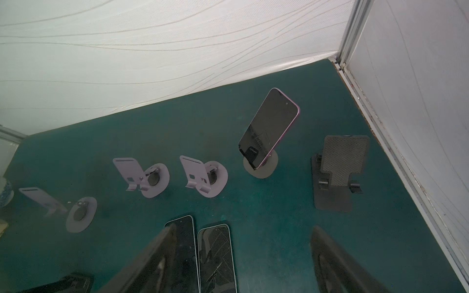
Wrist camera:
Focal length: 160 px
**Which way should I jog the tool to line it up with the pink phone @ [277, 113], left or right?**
right

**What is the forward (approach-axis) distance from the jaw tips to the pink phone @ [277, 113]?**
227mm

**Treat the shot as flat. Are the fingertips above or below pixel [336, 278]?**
above

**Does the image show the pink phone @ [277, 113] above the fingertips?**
yes

